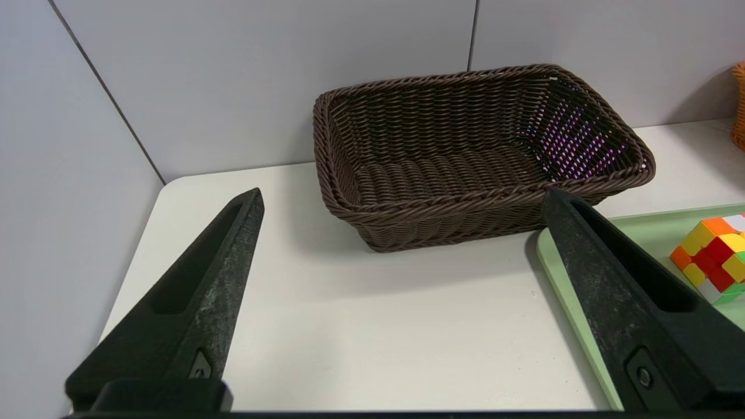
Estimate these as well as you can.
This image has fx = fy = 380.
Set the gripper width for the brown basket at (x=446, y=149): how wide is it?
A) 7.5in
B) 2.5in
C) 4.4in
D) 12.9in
A)
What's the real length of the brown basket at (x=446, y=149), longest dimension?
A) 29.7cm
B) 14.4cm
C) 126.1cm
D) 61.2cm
A)
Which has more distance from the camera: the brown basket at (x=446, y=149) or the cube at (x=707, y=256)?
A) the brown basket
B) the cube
A)
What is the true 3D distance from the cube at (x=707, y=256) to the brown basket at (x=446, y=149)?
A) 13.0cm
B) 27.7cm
B)
